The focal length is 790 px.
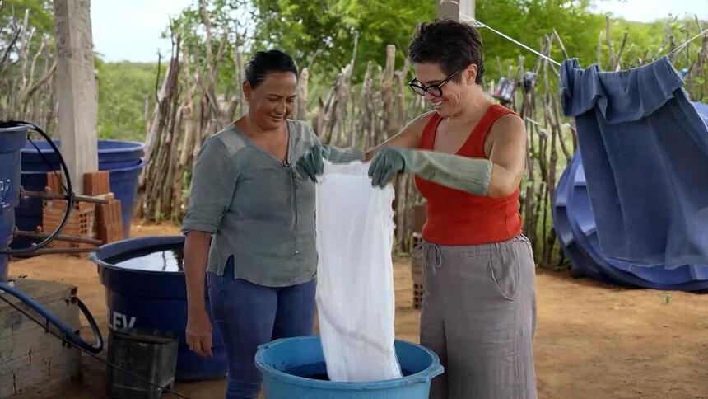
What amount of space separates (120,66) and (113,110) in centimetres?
730

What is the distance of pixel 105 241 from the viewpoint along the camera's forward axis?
632cm

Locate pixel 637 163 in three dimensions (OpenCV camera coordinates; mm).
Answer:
(1201, -152, 3354)

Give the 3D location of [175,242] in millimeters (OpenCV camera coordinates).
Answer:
(-1026, 249, 4559)

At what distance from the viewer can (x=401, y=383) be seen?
180 cm

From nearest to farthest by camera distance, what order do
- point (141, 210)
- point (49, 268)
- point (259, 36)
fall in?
point (49, 268) < point (141, 210) < point (259, 36)

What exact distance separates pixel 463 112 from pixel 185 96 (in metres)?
6.17

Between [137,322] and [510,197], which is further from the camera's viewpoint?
[137,322]

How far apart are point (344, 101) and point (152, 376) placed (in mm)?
4212

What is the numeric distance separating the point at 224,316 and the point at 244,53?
11832 mm

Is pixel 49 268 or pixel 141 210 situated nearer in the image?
pixel 49 268

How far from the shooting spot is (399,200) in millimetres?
7008

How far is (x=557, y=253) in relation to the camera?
273 inches

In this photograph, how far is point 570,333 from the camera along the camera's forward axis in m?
4.99

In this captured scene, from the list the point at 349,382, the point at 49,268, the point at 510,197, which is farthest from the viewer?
the point at 49,268

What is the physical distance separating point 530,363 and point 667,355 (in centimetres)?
278

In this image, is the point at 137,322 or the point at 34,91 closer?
the point at 137,322

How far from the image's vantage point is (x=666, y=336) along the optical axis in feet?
16.2

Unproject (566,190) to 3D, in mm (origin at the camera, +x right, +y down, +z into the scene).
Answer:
(1669, -68, 6207)

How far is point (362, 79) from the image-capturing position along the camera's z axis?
1348cm

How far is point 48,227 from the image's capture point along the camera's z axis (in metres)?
6.18

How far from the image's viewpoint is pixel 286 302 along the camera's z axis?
2.55 m

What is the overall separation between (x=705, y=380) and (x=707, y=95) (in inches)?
131
